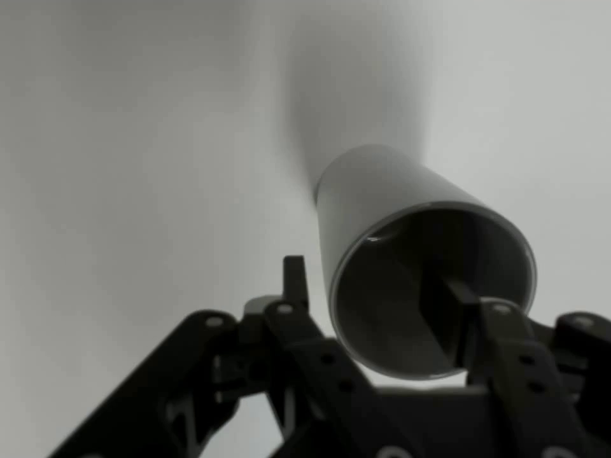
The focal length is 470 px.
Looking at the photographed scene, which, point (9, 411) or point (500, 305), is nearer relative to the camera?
point (500, 305)

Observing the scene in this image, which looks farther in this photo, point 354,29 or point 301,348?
point 354,29

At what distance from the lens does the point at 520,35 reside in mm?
274

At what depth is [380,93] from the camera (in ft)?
0.92

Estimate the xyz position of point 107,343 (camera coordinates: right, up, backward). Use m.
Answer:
(-0.146, -0.084, -0.337)

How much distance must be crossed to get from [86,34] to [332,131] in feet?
0.49

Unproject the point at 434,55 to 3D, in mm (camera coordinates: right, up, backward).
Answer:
(74, 101, -274)

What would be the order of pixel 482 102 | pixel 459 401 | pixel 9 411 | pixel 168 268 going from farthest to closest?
pixel 9 411 > pixel 168 268 > pixel 482 102 > pixel 459 401

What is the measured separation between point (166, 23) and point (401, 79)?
137 mm

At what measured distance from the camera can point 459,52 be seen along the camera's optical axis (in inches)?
10.83

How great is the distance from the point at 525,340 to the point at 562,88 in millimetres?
236

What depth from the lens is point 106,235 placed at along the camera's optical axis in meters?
0.30

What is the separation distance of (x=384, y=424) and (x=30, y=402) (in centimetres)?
37.3

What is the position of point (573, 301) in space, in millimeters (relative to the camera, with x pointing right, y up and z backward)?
(198, -54, -357)

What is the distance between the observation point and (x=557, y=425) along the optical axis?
0.256 feet

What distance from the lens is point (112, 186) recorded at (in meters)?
0.29

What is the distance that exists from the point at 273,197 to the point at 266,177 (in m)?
0.01

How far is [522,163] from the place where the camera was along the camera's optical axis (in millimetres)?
307

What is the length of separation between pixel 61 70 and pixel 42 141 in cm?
4.5

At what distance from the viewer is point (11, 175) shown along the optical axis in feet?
0.92

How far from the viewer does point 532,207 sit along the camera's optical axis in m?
0.32

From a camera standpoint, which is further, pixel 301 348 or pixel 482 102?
pixel 482 102

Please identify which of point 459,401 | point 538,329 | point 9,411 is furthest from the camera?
point 9,411
